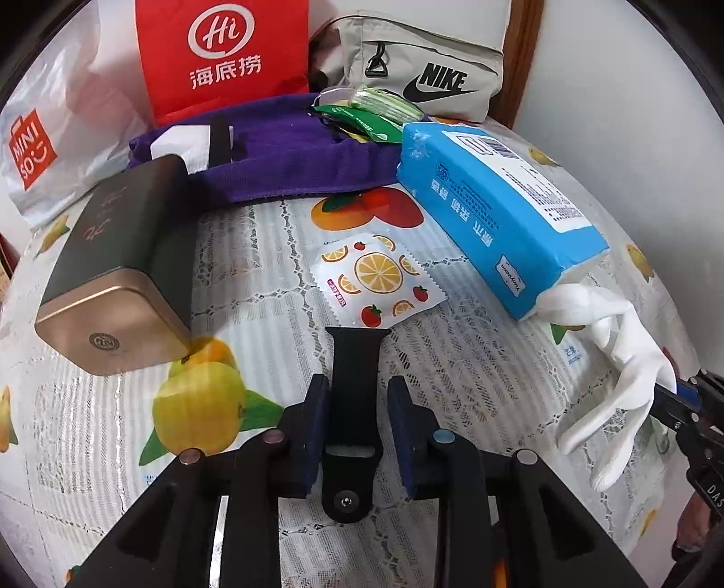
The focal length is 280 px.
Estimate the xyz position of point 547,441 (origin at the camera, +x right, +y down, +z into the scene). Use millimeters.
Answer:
(101, 67, 111)

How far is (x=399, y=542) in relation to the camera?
0.284 feet

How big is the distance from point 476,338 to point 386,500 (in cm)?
9.6

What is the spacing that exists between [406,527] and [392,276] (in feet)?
0.43

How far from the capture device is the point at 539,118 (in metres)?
0.42

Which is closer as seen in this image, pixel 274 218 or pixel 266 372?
pixel 266 372

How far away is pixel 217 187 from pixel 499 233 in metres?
0.19

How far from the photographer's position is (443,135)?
159 mm

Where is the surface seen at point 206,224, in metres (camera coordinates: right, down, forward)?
(-0.113, -0.067, 0.177)

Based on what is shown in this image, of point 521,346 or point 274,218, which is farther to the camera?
point 274,218

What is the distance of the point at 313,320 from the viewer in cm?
14.3

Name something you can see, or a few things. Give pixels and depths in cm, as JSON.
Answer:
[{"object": "bench", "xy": [452, 362], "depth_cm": 13.5}, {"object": "black strap", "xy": [355, 393], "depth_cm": 12.2}, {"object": "small orange-print packet", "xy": [375, 281], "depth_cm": 15.9}]

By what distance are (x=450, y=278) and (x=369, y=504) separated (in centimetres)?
13.4

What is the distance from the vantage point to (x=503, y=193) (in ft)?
0.42

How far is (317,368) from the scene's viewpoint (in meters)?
0.13

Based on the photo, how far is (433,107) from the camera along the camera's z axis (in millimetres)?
339

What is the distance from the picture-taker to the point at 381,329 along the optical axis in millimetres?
142

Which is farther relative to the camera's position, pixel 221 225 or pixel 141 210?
pixel 221 225
